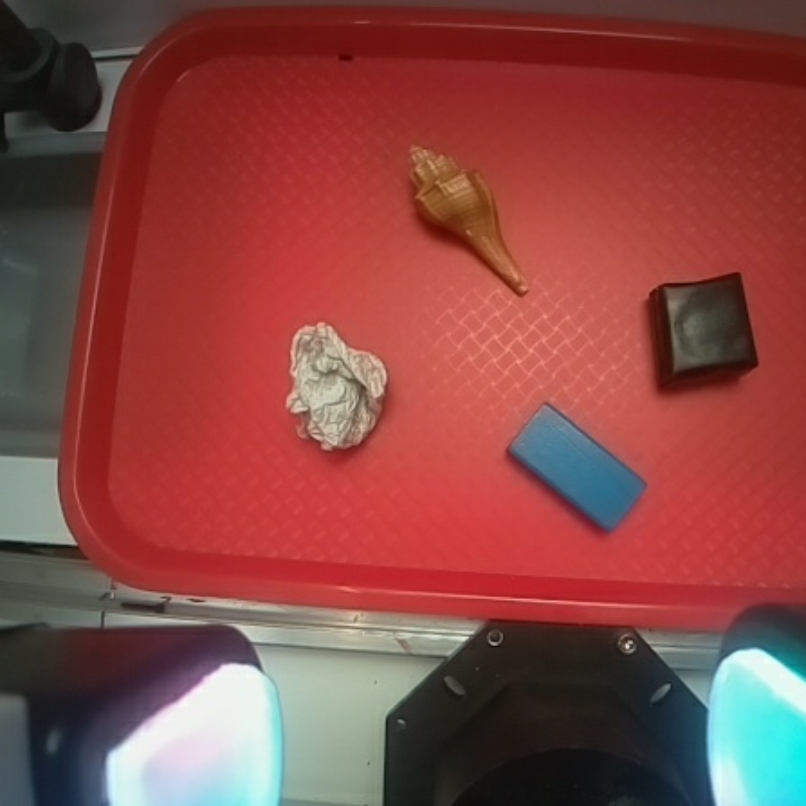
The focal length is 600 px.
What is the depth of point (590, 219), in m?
0.30
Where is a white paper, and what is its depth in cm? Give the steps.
Position in the image: (338, 384)
Edge pixels: (332, 450), (341, 337)
Size in the image = √((341 - 332)² + (450 - 337)²) = 113 px
True size ≈ 5.0 cm
Distance = focal length × true size / size in the image = 600 × 5.0 / 113 = 26.5 cm
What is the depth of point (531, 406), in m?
0.29
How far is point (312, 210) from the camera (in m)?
0.31
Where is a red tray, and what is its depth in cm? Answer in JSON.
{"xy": [145, 525], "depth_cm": 29.4}
